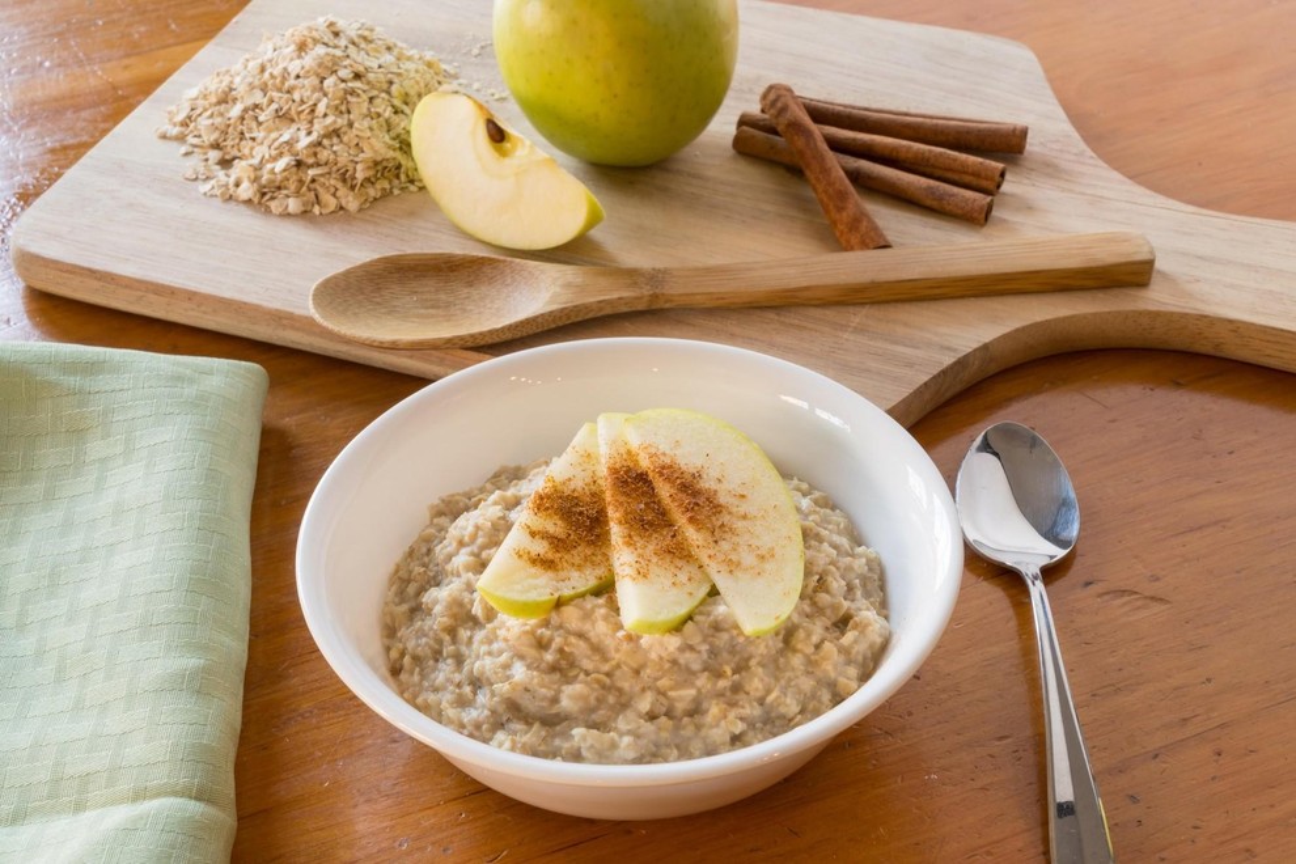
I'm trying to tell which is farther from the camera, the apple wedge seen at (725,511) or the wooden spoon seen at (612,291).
The wooden spoon
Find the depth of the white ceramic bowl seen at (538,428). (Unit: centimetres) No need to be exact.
About 50 cm
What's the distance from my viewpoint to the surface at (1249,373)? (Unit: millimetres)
About 562 mm
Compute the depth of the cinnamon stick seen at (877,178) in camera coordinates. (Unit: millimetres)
About 611 mm
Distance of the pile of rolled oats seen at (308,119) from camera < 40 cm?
Nope
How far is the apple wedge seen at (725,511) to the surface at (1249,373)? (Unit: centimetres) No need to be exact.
About 19 cm
